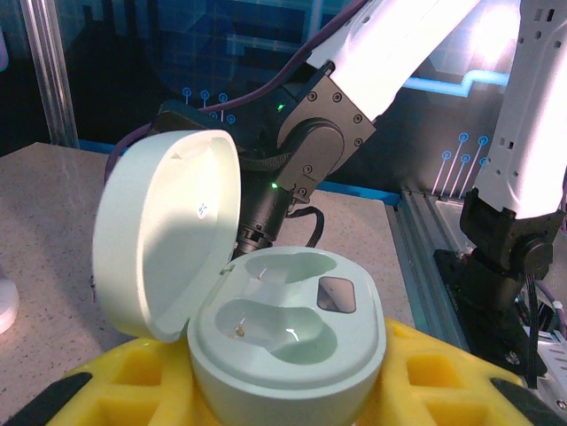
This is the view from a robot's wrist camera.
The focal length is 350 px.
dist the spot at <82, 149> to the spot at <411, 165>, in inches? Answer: 27.5in.
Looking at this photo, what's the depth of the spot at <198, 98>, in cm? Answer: 67.7cm.
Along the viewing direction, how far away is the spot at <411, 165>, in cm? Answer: 67.9cm.
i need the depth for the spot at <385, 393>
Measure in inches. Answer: 2.3in.
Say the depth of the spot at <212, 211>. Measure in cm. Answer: 9.7cm.
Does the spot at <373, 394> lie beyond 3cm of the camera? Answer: Yep.
